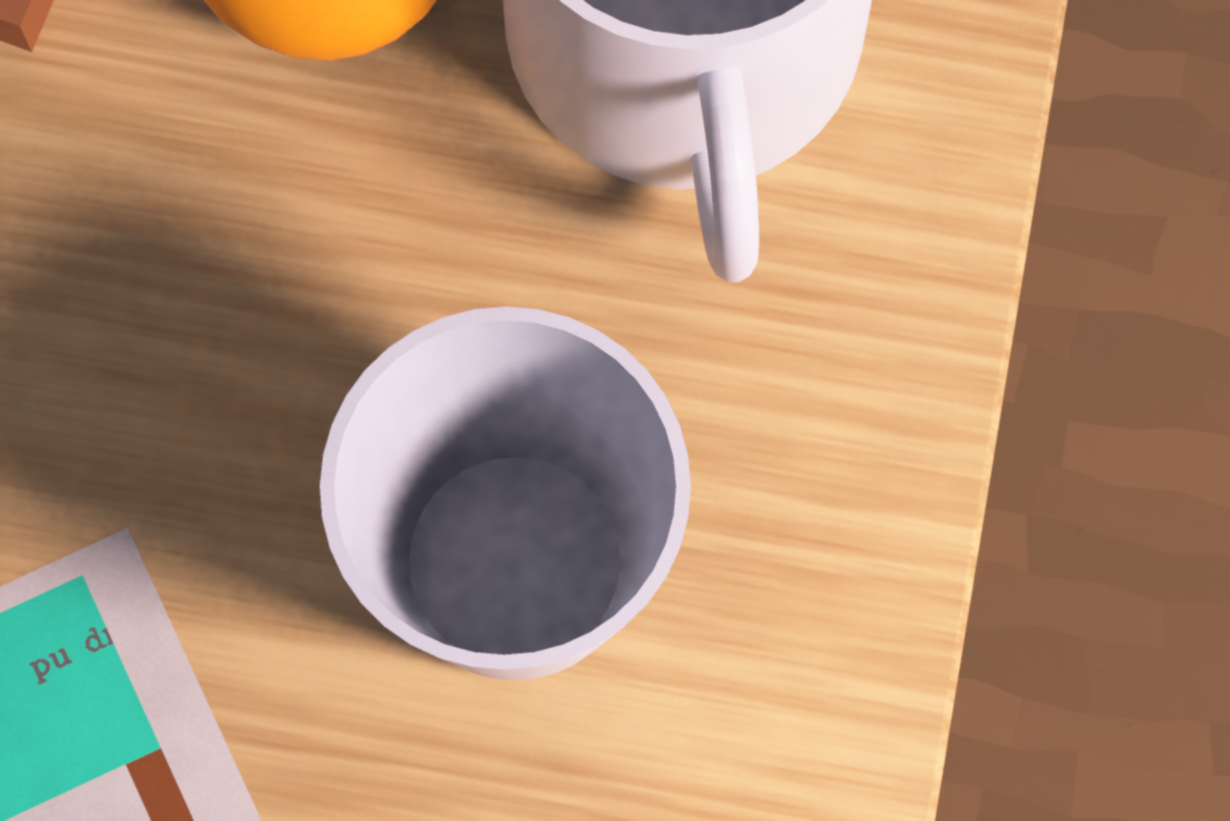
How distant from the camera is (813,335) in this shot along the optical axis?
93.8cm

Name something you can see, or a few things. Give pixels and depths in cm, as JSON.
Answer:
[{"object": "cup", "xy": [505, 490], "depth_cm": 92.5}]

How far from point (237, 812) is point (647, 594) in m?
0.131

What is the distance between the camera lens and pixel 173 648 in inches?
36.24

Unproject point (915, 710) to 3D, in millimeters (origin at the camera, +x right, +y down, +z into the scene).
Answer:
(69, 69, 917)

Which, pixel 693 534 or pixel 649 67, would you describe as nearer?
pixel 649 67

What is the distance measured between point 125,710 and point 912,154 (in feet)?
0.740

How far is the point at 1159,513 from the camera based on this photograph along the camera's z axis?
67.15 inches

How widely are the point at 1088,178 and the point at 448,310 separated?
33.09 inches

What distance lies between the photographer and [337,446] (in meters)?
0.844

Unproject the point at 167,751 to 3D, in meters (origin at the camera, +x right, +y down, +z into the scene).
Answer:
(-0.102, 0.078, 0.915)

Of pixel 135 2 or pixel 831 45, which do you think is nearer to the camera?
pixel 831 45

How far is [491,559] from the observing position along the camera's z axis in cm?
92.1

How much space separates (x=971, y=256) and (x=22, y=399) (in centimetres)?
22.4

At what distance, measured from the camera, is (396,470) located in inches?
35.09

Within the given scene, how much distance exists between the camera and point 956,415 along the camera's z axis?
93.3 centimetres

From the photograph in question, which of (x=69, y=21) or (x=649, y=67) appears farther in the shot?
(x=69, y=21)

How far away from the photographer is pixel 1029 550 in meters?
1.702
